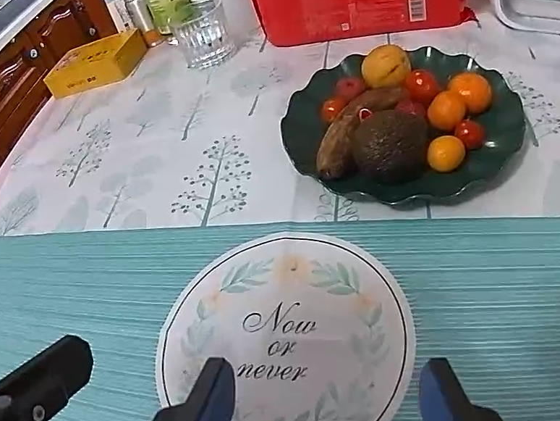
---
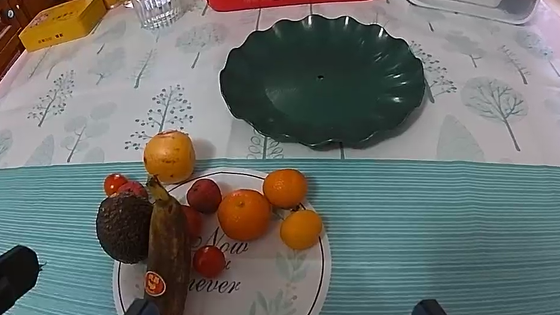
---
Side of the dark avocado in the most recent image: left.
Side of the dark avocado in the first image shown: right.
